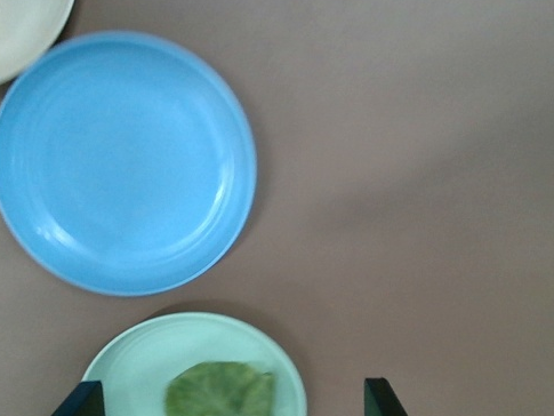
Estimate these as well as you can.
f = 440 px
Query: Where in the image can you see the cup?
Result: not found
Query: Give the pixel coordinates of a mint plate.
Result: (125, 372)
